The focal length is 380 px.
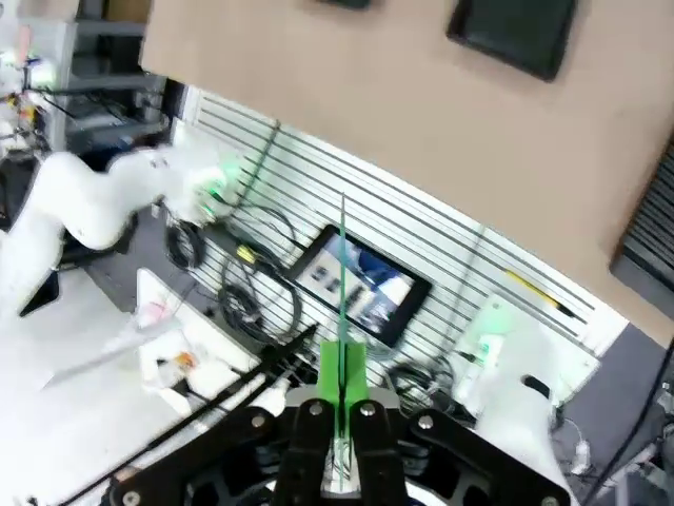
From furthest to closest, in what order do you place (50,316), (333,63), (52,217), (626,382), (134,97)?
1. (50,316)
2. (134,97)
3. (626,382)
4. (52,217)
5. (333,63)

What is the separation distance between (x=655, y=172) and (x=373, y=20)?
0.42 meters

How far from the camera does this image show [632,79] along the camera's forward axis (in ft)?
1.01

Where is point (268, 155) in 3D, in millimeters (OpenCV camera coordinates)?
(-144, -227, 762)

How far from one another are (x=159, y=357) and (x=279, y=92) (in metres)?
1.02

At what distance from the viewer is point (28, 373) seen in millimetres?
2077

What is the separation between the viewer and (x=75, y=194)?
522 millimetres

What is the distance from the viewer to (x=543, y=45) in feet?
1.14

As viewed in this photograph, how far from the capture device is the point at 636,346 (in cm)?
112.6

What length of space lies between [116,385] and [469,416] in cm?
254.8

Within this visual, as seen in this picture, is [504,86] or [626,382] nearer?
[504,86]

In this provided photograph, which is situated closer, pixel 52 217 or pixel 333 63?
pixel 333 63

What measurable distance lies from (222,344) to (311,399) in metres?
0.94

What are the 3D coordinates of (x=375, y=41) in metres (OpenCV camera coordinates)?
(0.053, -0.301, 0.449)

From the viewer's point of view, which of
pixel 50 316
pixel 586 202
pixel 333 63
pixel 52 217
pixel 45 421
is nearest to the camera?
pixel 586 202

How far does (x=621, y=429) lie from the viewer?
1.23 metres

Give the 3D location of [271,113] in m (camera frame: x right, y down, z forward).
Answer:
(-0.105, -0.241, 0.567)

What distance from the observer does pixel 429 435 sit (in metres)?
0.10

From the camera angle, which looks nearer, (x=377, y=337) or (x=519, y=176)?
(x=519, y=176)

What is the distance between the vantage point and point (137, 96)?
1.72m

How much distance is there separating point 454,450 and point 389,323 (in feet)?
1.81

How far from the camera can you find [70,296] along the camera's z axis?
281.9 centimetres

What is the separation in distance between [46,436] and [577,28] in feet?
9.94
